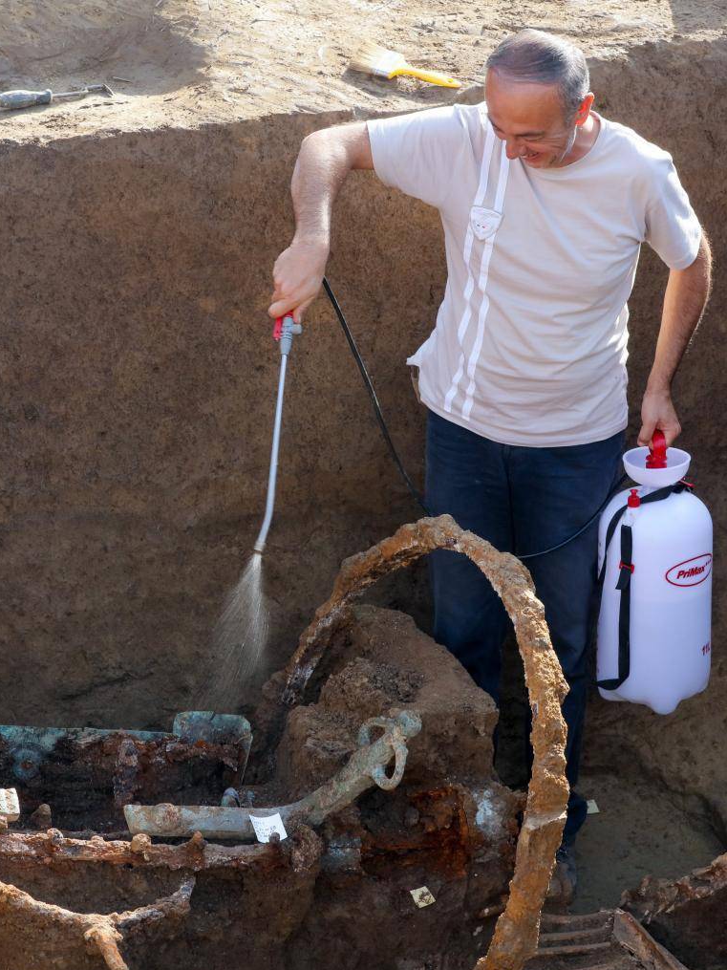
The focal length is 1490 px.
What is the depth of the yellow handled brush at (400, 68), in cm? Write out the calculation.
Opposite edges: (353, 55), (461, 86)
Physical size parallel to the image plane: about 37.9 cm
Size in the image = sqrt((461 - 353)^2 + (86 - 55)^2) = 112 px
Depth = focal length * physical size / size in the image = 1490 * 37.9 / 112 = 504.2 cm
